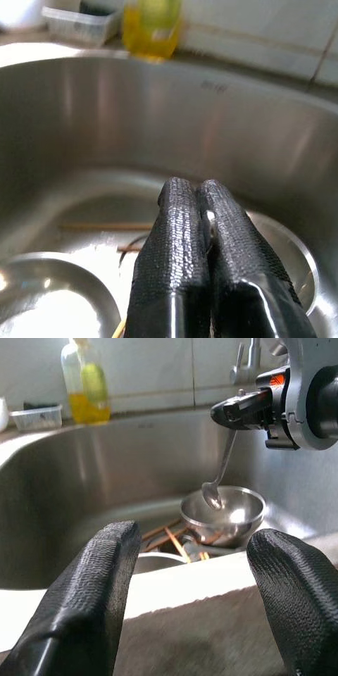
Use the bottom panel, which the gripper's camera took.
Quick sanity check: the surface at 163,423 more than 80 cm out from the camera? No.
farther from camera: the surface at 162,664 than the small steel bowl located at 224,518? No.
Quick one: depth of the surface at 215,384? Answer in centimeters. 61.5 cm.
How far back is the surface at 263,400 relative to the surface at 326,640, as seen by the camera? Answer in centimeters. 14.6 cm.
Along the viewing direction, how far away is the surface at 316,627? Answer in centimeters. 6.2 cm.
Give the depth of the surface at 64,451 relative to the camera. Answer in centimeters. 49.4 cm.
